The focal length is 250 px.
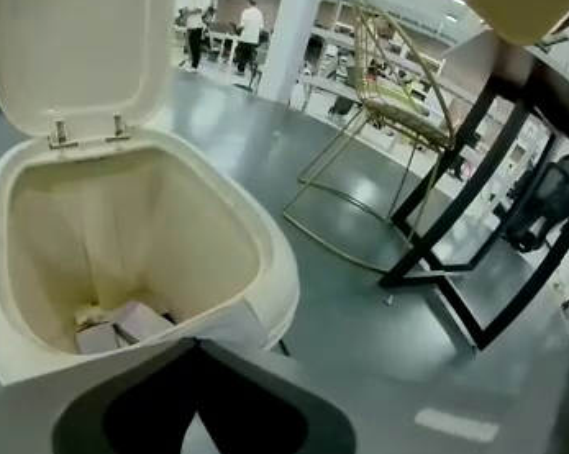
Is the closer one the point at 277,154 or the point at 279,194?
the point at 279,194

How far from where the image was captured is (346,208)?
1170 mm

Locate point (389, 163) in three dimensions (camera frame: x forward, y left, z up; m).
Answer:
(1.971, -0.831, 0.483)

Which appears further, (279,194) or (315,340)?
(279,194)

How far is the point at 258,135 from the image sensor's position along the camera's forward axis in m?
1.464

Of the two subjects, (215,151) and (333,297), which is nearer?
(333,297)

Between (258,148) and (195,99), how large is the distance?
829 millimetres

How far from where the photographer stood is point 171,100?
1504 mm

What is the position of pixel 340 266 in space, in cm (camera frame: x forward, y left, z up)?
(86.3, -18.8, -13.0)

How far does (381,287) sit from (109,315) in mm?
819

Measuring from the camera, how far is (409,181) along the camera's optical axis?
1.813 m

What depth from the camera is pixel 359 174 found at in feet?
5.052

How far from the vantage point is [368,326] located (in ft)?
2.368

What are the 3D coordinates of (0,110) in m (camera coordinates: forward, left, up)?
(0.720, 1.556, 0.714)

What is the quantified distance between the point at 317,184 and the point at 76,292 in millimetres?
1098

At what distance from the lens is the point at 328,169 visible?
1.416 metres

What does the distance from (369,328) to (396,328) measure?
0.359 feet

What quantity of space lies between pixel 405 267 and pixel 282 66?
1.860 metres

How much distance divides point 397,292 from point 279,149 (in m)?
0.927

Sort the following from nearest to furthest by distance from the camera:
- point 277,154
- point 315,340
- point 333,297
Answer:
point 315,340, point 333,297, point 277,154

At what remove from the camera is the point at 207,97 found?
69.22 inches

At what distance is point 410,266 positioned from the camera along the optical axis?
85.3 centimetres

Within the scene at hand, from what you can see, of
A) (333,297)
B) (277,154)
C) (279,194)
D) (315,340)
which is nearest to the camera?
(315,340)
